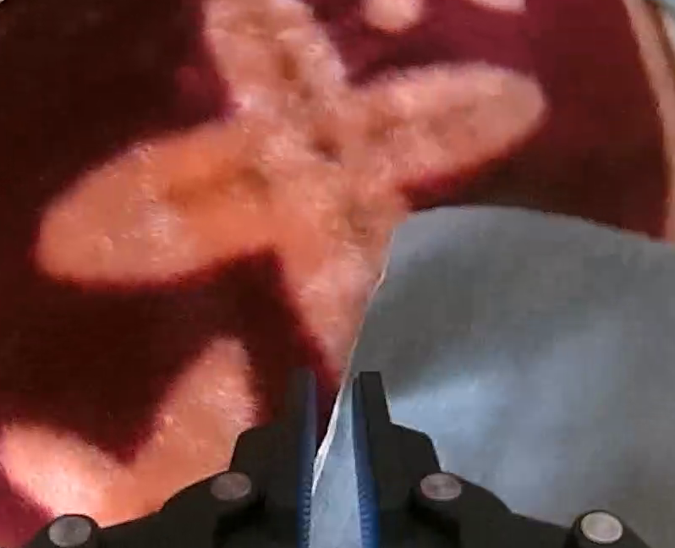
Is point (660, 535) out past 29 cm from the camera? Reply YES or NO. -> NO
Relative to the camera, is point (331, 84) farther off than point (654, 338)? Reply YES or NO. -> YES
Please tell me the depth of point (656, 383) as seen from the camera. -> 14.3 cm
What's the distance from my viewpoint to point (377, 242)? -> 15.7 cm
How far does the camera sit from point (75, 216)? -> 13.8 cm
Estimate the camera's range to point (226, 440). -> 13.6 cm
